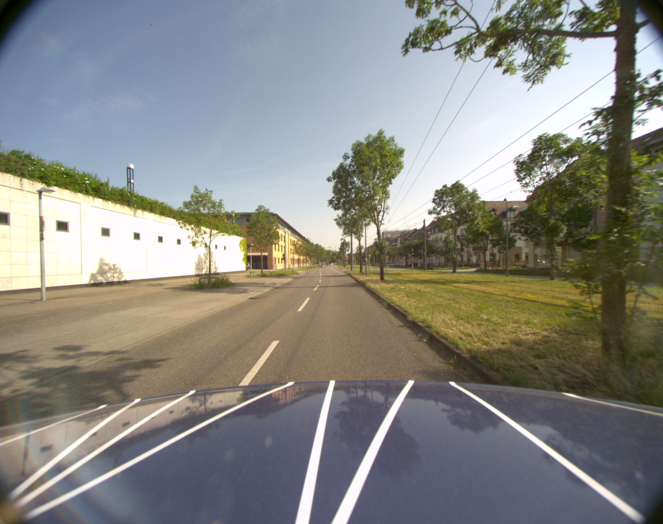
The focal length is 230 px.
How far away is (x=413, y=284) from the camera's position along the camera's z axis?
14412 millimetres

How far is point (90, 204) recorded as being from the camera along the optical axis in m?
14.4

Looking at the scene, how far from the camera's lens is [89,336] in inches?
221

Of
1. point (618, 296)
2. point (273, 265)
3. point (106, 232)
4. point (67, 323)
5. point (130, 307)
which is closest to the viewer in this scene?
point (618, 296)

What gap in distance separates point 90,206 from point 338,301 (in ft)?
54.7

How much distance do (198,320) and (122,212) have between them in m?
15.2

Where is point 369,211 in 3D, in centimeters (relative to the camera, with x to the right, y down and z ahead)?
(254, -363, 1604)

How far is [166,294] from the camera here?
1270cm

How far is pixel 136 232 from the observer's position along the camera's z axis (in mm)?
17726

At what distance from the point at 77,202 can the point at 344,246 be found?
57.2 m

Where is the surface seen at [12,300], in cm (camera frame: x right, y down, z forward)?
(-1377, 154, 1001)

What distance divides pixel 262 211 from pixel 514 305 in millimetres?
25829

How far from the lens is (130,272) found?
1718 centimetres

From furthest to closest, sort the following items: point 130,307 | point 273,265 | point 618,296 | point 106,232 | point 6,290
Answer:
1. point 273,265
2. point 106,232
3. point 6,290
4. point 130,307
5. point 618,296

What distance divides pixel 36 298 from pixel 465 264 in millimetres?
61281

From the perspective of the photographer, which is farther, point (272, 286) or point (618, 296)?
point (272, 286)

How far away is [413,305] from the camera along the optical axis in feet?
25.7

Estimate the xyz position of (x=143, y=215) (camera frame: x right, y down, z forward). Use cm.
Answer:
(-1493, -390, 1834)

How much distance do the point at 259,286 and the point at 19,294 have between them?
1140 cm

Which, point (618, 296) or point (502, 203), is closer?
point (618, 296)

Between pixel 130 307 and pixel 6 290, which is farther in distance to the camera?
pixel 6 290

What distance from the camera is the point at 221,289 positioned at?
49.2 feet

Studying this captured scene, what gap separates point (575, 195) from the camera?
1376cm
